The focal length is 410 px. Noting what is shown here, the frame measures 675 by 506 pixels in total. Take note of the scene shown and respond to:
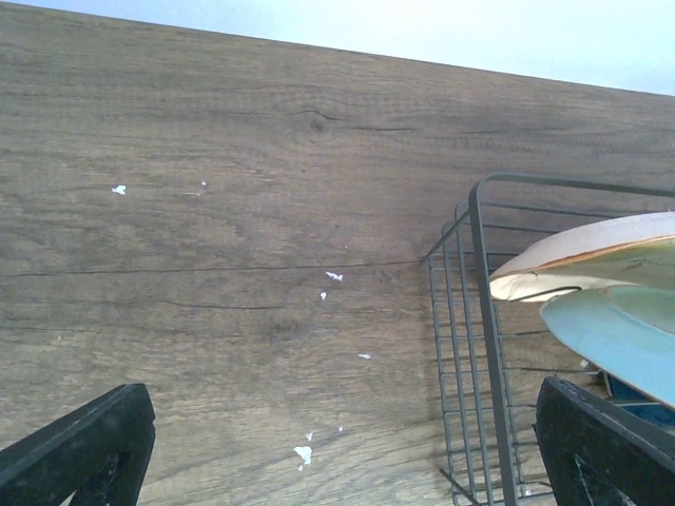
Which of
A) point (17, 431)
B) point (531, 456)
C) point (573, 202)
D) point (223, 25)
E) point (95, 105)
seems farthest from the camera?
point (573, 202)

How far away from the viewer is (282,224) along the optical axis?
351 millimetres

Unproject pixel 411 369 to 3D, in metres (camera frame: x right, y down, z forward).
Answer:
(0.059, 0.095, 0.348)

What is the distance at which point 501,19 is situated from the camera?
39.9 centimetres

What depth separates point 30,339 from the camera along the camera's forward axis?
279 millimetres

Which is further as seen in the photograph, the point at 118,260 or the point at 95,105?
the point at 95,105

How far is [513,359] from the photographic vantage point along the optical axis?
1.236 ft

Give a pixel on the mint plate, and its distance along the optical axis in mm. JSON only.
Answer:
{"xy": [622, 337], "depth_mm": 244}

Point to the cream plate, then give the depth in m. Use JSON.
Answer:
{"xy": [591, 258], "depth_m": 0.259}

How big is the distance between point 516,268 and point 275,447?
215 millimetres

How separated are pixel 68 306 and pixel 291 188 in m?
0.192

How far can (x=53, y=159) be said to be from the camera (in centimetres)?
31.4

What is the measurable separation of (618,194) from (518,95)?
16.3 cm

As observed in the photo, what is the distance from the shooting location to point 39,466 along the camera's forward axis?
6.1cm

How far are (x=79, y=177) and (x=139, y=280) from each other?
9.4 cm

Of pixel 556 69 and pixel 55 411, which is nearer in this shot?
pixel 55 411

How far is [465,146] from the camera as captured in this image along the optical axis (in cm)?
42.9

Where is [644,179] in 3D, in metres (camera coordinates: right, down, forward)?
(0.365, -0.093, 0.492)

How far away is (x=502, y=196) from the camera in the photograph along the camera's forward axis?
42.5 cm
